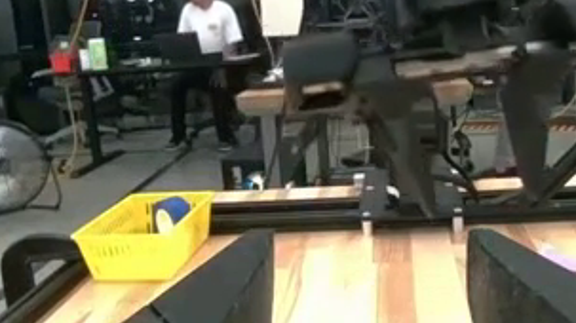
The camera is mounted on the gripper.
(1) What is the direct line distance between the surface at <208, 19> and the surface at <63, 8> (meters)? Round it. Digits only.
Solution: 1.59
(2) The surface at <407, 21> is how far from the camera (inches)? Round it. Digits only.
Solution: 12
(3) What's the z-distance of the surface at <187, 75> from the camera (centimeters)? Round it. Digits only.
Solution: 436
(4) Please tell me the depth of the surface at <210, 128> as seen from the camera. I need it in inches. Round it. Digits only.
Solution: 184
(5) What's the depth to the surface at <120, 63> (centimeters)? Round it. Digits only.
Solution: 424
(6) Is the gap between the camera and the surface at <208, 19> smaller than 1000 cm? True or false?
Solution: True.
